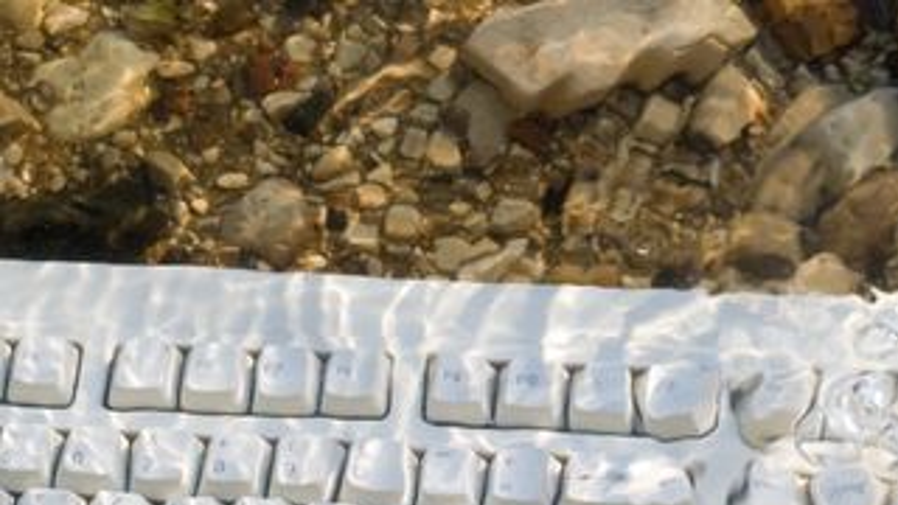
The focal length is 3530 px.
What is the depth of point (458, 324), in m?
0.948
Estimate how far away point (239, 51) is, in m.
1.078
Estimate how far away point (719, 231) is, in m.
1.039
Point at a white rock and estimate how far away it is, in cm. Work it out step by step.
Location: (96, 88)
Endpoints: (46, 127), (147, 51)
Span in the image = sqrt((147 - 46)**2 + (127 - 51)**2) = 126 px
Real span ~ 3.8 cm
Distance = focal length * real span / span in the image = 3530 * 3.8 / 126 = 106.5 cm
